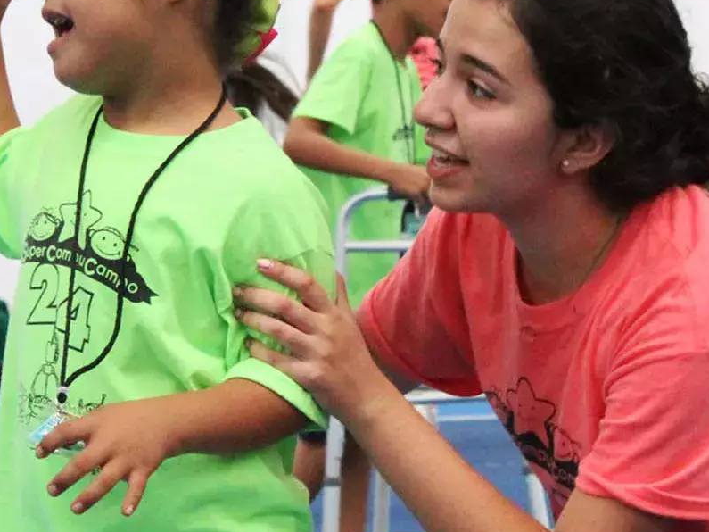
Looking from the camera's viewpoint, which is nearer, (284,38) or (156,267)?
(156,267)

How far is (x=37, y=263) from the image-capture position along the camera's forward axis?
2264 mm

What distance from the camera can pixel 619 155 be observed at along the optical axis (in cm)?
196

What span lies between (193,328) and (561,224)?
45 centimetres

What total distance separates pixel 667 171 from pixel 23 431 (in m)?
0.81

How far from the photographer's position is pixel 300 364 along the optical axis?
6.34 feet

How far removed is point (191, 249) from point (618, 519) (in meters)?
0.58

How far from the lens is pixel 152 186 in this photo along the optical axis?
2.19m

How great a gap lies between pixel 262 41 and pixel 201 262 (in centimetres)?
43

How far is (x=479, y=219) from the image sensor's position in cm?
219

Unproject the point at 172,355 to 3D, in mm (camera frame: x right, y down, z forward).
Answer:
(-204, 100, 2138)

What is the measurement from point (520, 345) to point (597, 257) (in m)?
0.13

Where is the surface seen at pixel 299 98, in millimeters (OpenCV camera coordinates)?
(-145, -438, 4978)

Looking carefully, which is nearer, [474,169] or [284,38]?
[474,169]

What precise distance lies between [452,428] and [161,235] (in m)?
5.40

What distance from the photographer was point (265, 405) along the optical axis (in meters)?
2.09

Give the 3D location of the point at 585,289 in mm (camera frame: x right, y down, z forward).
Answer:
(240, 24, 1979)

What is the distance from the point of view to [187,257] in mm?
2149

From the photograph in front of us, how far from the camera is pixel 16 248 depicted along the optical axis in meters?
2.40

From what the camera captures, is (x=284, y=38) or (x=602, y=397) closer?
(x=602, y=397)

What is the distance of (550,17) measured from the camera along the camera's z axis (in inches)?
74.6
